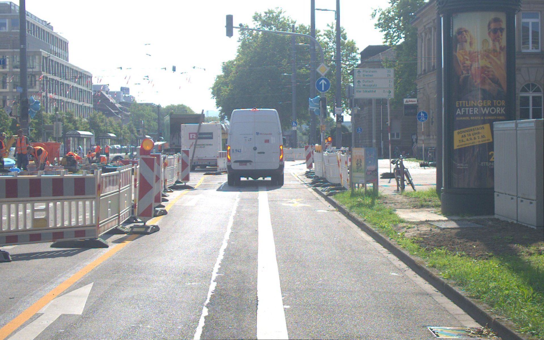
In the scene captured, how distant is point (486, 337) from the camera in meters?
7.95

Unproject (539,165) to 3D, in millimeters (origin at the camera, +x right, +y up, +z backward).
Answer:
(4087, 21, -14734)

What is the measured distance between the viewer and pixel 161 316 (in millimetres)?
8468

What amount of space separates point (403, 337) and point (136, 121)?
965cm

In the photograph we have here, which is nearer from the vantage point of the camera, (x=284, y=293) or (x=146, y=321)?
(x=146, y=321)

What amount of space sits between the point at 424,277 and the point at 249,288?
2.26 m

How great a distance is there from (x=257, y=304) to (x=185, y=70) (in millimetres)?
43894

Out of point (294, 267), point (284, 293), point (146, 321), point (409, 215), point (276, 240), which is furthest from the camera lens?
point (409, 215)

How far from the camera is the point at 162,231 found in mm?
16465

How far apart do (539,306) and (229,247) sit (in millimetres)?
6603

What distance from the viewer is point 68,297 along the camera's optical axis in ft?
30.8

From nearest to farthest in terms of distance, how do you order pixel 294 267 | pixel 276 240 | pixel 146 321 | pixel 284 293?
pixel 146 321 → pixel 284 293 → pixel 294 267 → pixel 276 240

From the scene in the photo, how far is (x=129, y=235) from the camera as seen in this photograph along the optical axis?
53.3 ft

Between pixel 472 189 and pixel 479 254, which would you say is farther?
pixel 472 189

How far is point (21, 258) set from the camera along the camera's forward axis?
12.6 m

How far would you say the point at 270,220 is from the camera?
18.9m

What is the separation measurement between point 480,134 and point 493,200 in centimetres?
129

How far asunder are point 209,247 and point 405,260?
288cm

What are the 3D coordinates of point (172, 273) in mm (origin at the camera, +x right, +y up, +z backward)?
(-1138, -1238, -11267)

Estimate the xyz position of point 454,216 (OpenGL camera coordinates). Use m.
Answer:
(3.53, -0.94, -18.55)

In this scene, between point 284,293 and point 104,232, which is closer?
point 284,293

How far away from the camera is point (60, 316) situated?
27.3 feet

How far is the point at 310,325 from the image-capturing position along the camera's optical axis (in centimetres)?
819
